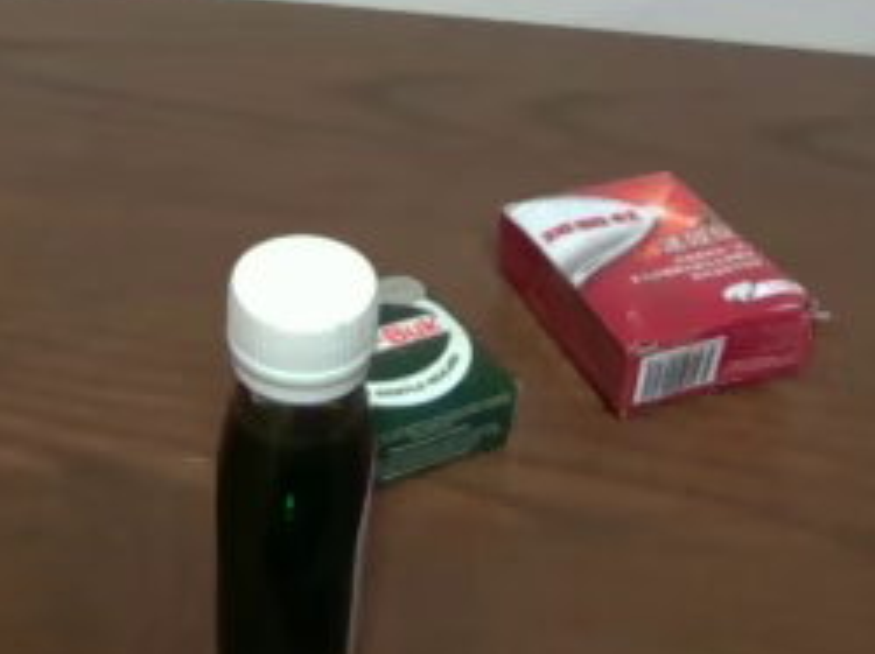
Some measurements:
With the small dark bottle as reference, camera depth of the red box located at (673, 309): farther.
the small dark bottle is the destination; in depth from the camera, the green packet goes closer
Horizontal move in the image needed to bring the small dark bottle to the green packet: right.
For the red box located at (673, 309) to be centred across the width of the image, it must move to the left.
